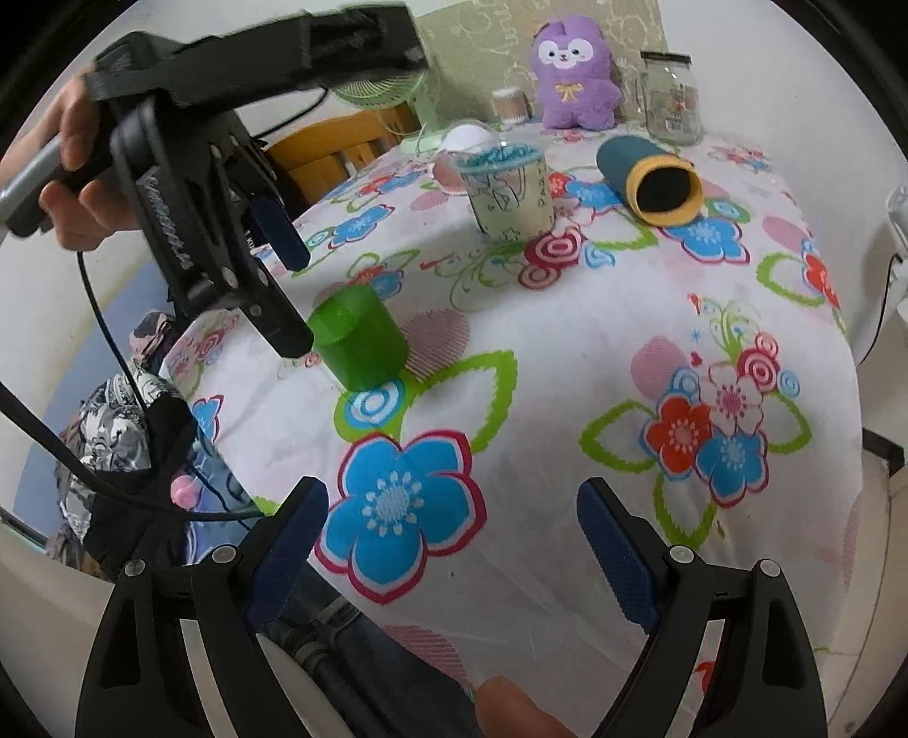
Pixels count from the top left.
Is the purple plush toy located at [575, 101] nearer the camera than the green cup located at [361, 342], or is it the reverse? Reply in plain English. Between the purple plush toy located at [575, 101] and the green cup located at [361, 342], the lens is nearest to the green cup.
